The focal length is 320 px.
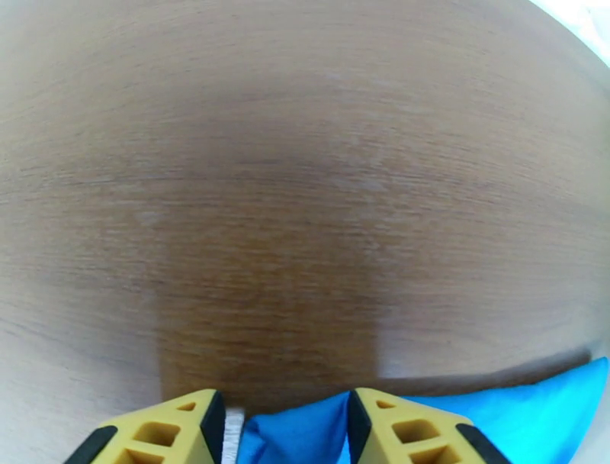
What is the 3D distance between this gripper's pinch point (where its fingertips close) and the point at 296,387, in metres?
0.004

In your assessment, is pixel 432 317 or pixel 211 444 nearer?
pixel 211 444

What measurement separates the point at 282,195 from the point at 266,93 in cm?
3.0

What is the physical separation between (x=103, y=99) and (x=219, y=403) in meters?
0.10

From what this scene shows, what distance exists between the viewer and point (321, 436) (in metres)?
0.08

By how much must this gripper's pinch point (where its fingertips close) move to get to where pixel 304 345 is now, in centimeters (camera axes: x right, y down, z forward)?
(0.1, -1.8, 0.1)

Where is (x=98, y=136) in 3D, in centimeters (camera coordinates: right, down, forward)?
(-5.9, -3.2, 8.0)

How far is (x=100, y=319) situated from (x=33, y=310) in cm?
3.1

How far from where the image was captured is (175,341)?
87mm

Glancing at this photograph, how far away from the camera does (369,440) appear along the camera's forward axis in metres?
0.06

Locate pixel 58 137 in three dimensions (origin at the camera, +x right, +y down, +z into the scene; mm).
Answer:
(-77, -34, 78)

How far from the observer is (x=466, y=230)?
9.5 cm

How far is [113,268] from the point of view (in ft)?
0.28

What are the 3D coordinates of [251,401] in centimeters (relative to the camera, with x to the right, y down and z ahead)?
(-1.3, 5.0, 9.1)

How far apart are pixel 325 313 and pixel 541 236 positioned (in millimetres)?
96

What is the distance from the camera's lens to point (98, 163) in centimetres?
8.1

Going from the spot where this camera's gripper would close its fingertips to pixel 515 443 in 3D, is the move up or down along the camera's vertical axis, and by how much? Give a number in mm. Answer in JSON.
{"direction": "down", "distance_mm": 48}

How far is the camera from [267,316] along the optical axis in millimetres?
90

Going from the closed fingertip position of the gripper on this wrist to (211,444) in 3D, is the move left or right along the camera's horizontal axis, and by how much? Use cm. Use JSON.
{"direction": "left", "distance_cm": 2.2}

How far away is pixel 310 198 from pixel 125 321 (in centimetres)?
6.6

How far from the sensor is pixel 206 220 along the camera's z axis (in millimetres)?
86

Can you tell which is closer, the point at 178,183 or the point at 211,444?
the point at 211,444

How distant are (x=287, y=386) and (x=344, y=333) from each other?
0.02 m

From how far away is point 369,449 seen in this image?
0.06 metres

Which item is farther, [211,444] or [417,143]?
[417,143]
